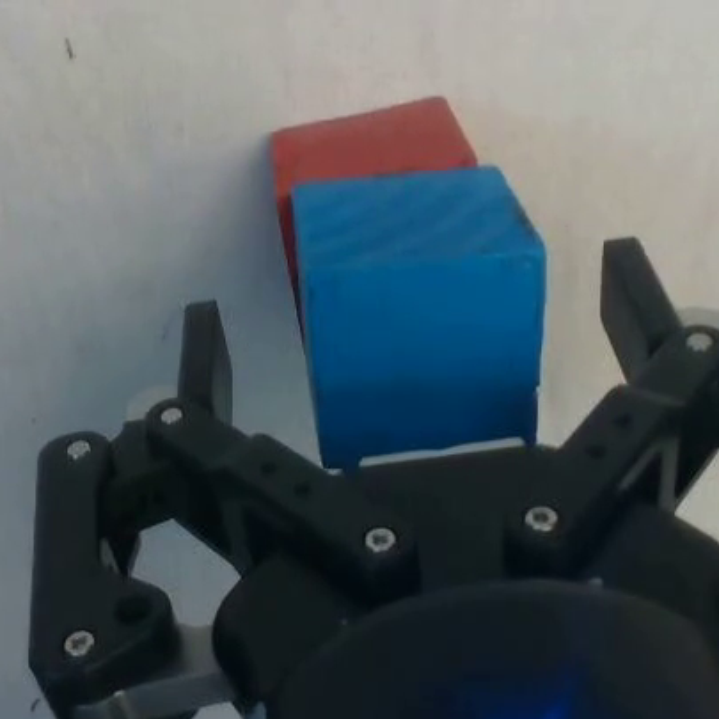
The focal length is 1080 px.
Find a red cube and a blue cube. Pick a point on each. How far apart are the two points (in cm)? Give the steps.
Red cube: pixel (368, 135), depth ≈ 27.9 cm
Blue cube: pixel (421, 311), depth ≈ 22.0 cm
Difference in the image plane ≈ 5.3 cm
Depth difference = 27.9 - 22.0 = 5.9 cm
Straight-line distance = sqrt(difference in the image plane^2 + depth difference^2) = sqrt(5.3^2 + 5.9^2) = 7.9 cm
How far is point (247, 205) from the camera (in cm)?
30.8
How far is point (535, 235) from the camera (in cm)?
21.8
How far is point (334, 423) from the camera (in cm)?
23.6
